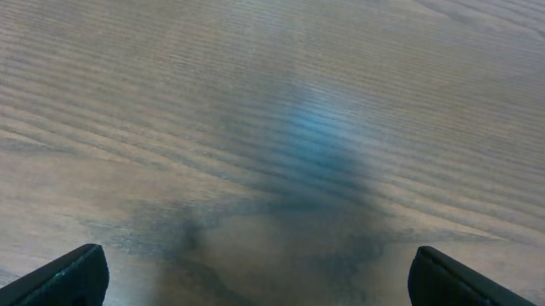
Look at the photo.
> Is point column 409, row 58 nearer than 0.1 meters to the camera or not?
no
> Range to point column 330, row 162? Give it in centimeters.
Depth: 20.3 centimeters.
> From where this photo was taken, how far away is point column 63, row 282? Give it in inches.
The depth is 2.9 inches.
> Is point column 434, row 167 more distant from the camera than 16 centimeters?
yes
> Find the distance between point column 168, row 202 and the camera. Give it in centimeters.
It's 17.6 centimeters away.
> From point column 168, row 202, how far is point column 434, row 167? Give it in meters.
About 0.165 meters.
